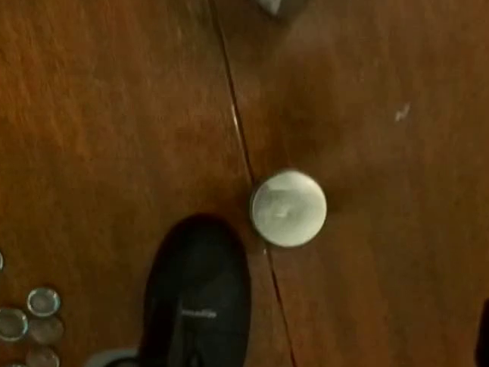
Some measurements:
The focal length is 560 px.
the lid span across = 43 mm
Euclidean distance the black mouse @ (207, 285) to the lid @ (289, 208) = 63 mm
